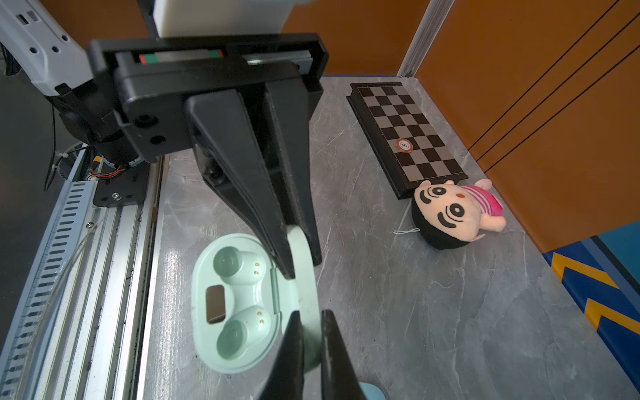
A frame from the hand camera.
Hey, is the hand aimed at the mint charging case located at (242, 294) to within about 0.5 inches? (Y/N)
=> N
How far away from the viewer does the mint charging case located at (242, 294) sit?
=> The mint charging case located at (242, 294) lies at roughly 4 inches from the camera.
